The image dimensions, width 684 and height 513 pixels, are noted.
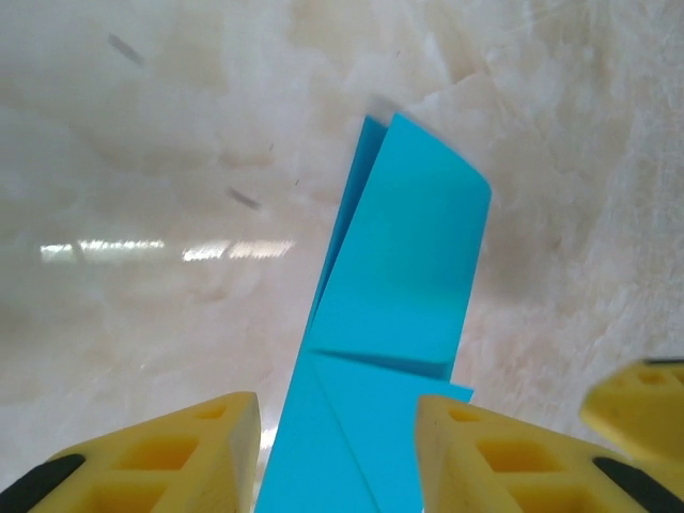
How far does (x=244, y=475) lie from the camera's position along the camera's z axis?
81 mm

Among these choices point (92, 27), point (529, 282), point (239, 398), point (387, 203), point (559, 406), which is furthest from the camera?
point (559, 406)

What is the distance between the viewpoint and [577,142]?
0.281 m

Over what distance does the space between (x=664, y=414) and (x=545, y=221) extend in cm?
14.0

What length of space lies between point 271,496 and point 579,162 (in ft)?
0.912

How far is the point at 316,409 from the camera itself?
0.551ft

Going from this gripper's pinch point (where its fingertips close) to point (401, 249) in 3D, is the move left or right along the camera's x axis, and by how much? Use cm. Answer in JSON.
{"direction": "right", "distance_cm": 2.9}

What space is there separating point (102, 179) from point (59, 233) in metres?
0.018

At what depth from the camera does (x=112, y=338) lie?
0.120 m

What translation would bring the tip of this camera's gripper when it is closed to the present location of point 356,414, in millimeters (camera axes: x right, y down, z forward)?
(8, 32, 87)

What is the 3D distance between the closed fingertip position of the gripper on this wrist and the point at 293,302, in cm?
6.7

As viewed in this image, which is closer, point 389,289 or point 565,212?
point 389,289

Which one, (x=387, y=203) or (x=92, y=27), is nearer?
(x=92, y=27)

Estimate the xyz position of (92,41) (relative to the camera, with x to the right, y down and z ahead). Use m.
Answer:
(-0.064, -0.057, 0.109)

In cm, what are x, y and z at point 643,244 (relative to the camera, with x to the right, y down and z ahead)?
(28.2, -1.4, 37.9)

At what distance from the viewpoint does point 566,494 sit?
2.31 inches

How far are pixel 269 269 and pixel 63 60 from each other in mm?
83

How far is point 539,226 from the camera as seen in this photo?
10.25 inches

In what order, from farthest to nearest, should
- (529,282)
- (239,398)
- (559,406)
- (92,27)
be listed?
(559,406) → (529,282) → (92,27) → (239,398)

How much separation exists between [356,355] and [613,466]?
121mm

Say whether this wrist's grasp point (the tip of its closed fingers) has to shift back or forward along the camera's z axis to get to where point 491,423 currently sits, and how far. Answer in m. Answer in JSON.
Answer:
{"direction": "back", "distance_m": 0.018}

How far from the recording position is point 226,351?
0.464 ft

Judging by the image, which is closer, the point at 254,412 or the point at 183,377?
the point at 254,412

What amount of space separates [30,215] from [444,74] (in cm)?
17.2

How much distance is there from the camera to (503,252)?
239 millimetres

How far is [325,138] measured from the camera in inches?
6.18

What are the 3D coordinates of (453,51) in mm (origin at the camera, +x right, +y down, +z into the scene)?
(56, -98, 196)
